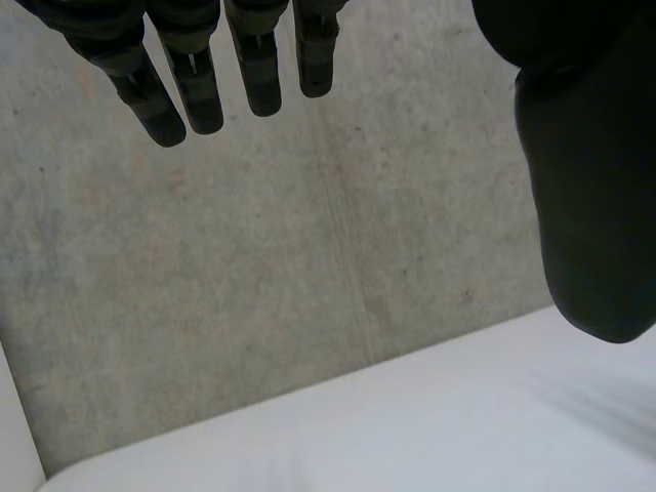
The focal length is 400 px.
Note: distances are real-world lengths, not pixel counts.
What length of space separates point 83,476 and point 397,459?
0.484 meters

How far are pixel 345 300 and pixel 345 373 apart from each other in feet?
0.438

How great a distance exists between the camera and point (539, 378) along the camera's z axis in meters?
0.560

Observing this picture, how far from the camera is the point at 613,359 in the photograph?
0.578 m

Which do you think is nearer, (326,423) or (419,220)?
(326,423)

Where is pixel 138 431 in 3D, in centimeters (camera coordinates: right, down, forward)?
(-31.9, 30.5, 67.0)

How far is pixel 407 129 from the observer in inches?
29.12

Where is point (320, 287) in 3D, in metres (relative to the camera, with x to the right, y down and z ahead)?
(-0.015, 0.068, 0.719)

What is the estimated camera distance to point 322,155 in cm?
71.1

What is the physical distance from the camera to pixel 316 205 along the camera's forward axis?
71.2 cm

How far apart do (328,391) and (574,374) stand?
0.372 meters

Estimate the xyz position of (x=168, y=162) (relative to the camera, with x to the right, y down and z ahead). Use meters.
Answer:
(-0.265, -0.144, 0.662)

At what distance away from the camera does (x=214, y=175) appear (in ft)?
2.219

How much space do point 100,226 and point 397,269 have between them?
51.0cm

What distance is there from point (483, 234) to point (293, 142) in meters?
0.400

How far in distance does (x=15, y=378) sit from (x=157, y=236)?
1.027ft

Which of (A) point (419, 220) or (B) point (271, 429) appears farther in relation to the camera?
(A) point (419, 220)

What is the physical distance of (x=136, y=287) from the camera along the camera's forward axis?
2.165 ft

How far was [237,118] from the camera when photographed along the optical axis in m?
0.680

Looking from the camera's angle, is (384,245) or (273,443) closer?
(273,443)

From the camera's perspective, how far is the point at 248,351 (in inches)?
27.52
